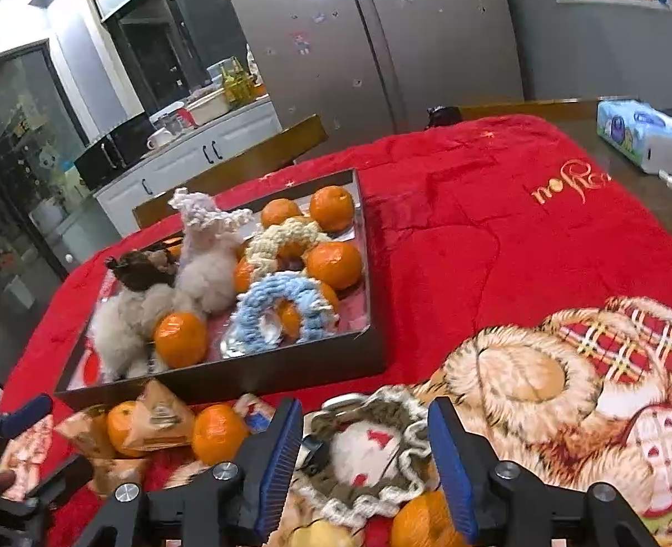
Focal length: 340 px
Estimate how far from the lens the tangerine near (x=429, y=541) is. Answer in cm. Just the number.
9.4

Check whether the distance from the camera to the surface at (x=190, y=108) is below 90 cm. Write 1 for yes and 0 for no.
0

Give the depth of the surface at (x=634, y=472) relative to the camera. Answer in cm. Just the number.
9.0

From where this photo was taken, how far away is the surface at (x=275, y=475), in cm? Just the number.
7.4

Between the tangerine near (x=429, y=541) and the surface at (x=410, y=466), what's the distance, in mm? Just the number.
36

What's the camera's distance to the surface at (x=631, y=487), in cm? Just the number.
8.6

